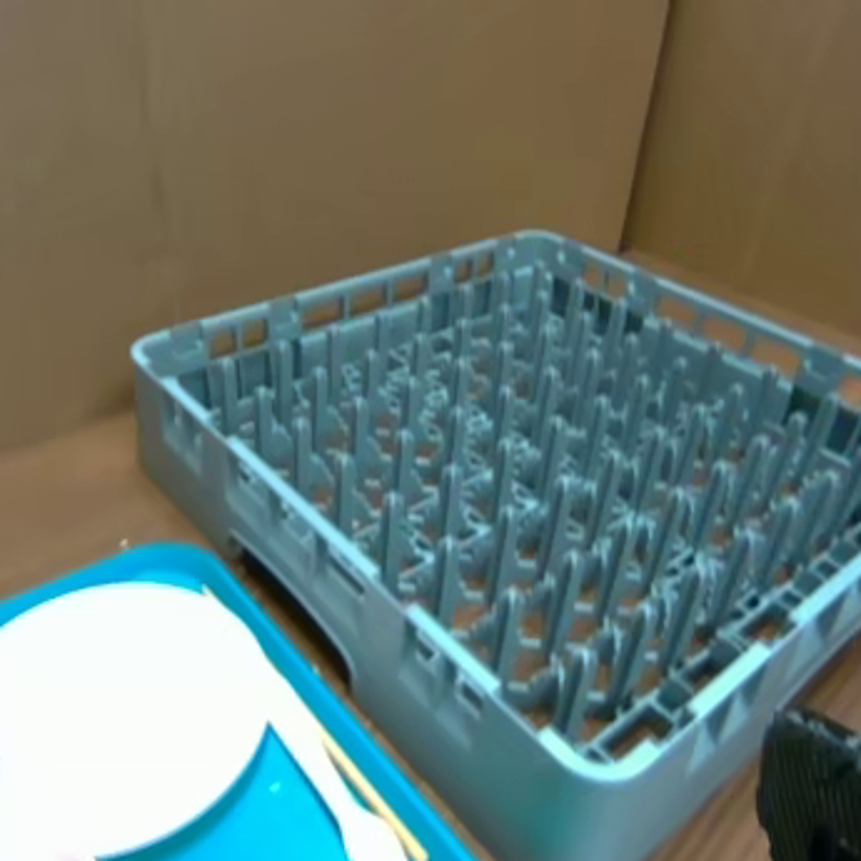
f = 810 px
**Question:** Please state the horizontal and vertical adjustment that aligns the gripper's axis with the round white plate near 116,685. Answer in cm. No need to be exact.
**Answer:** Move the gripper 16 centimeters left and 27 centimeters down.

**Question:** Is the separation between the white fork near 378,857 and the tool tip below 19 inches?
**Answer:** yes

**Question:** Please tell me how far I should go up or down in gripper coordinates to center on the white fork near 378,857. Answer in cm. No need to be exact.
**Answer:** The TCP, moving up or down in the gripper's own frame to center on the white fork near 378,857, needs to go 29 centimeters down.

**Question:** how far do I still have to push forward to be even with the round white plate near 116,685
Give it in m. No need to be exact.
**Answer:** Roughly 0.30 meters.

